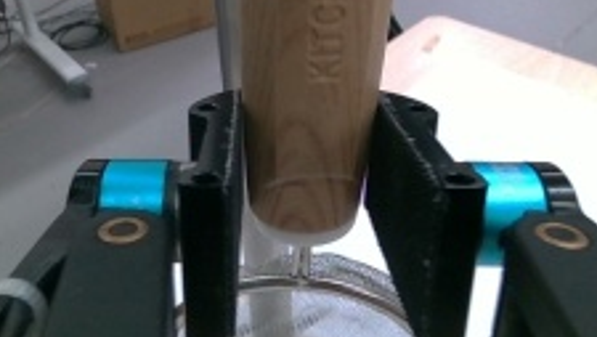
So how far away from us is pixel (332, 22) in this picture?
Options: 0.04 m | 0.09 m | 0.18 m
0.09 m
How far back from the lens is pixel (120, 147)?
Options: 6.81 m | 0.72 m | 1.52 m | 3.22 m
1.52 m
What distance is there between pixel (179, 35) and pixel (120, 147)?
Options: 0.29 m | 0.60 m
0.60 m
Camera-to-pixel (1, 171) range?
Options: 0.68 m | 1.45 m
1.45 m
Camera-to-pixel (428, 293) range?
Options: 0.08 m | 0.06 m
0.08 m
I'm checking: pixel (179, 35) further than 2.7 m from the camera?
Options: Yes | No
No
